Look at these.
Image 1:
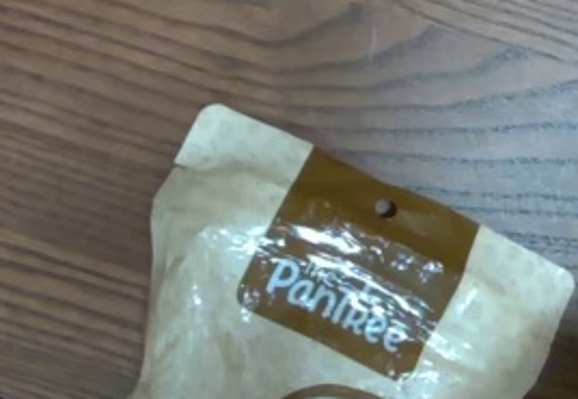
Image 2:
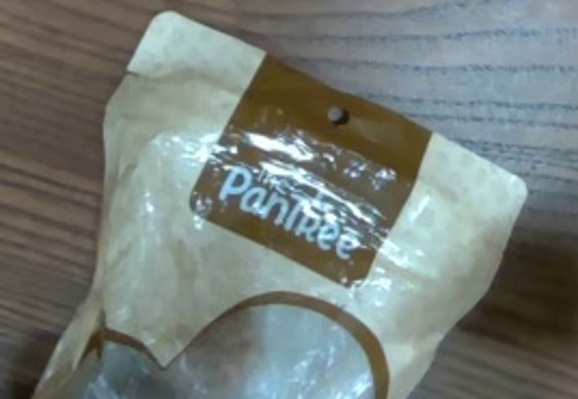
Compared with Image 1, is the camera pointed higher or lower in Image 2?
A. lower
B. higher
A
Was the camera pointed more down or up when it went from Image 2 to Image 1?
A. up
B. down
A
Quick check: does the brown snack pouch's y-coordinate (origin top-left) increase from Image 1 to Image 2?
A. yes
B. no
B
